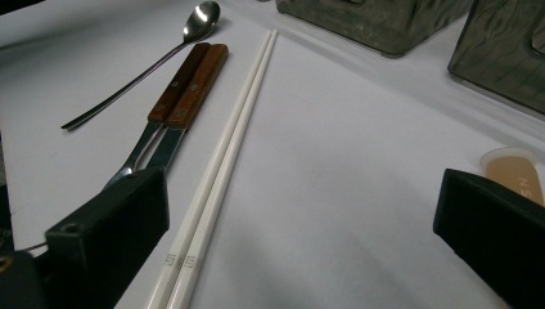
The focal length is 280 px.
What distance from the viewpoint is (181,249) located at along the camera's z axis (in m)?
0.135

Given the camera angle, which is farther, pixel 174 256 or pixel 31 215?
pixel 31 215

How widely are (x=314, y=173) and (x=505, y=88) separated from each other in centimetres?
12.3

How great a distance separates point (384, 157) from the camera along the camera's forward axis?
6.02 inches

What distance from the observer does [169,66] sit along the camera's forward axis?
0.252m

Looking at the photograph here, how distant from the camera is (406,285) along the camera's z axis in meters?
0.112

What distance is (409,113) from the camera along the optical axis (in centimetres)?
17.1

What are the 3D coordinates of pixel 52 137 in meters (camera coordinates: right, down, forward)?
(-0.168, -0.013, 0.211)

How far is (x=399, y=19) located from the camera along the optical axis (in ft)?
0.621

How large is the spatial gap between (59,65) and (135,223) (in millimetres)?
312

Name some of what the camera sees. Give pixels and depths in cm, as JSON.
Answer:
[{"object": "fork", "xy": [138, 155], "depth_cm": 17.8}, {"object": "polished spoon", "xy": [201, 21], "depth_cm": 27.2}]

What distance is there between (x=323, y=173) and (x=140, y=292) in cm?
10.5

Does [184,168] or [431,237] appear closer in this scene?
[431,237]

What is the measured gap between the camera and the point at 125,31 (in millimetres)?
320

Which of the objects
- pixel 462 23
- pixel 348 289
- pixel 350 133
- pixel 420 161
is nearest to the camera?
pixel 348 289

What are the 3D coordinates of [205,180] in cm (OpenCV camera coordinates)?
(-3.8, 1.5, 15.9)

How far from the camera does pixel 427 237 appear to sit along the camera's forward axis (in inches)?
4.82

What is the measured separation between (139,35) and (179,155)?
0.670 feet
